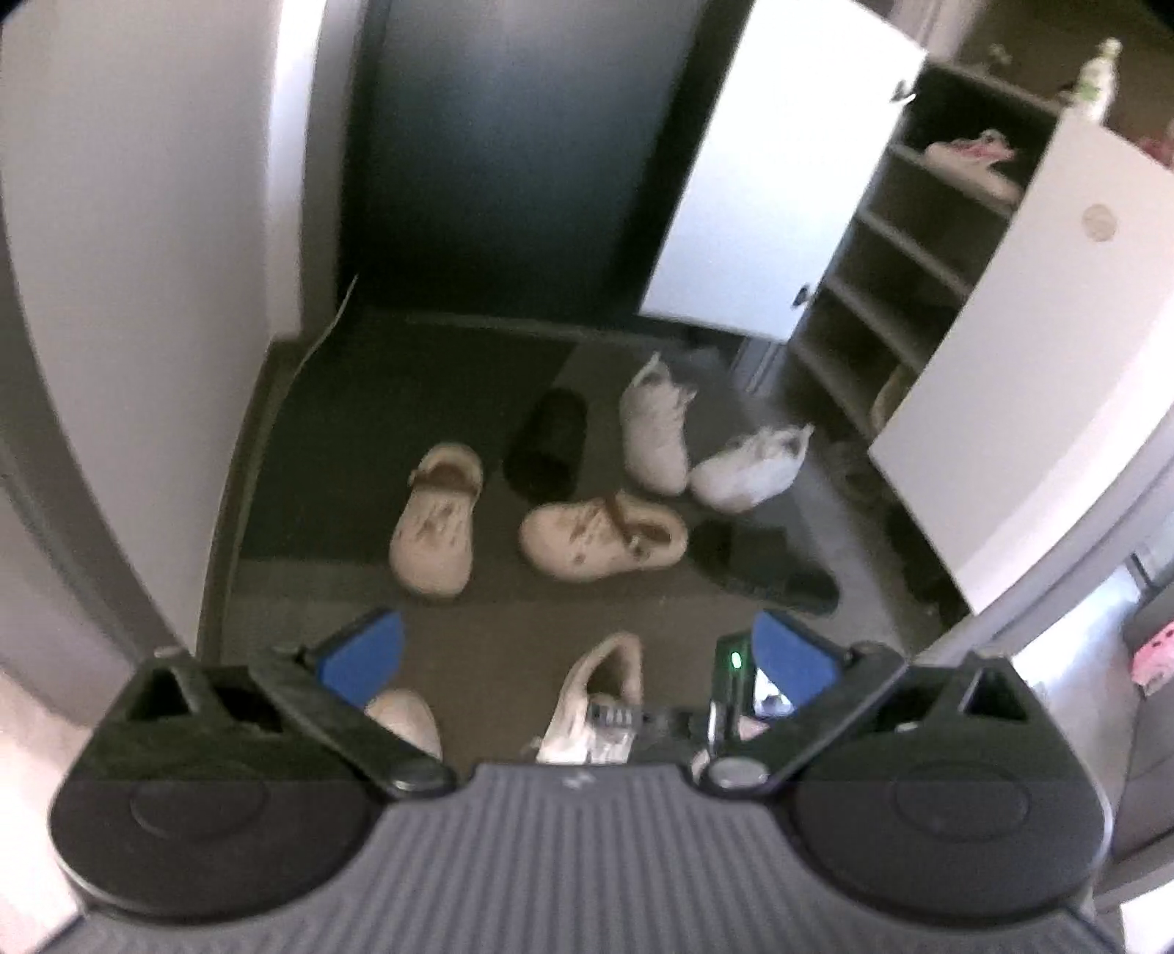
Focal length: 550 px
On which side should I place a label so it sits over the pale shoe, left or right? Right.
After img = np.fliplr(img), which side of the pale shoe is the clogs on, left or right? Right.
